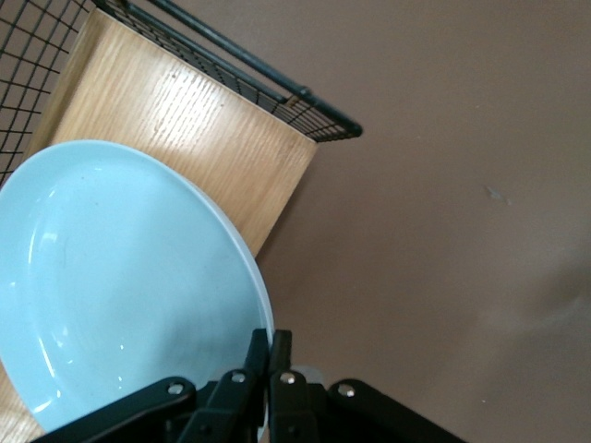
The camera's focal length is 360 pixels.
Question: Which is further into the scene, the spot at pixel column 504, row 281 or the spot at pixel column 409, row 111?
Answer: the spot at pixel column 504, row 281

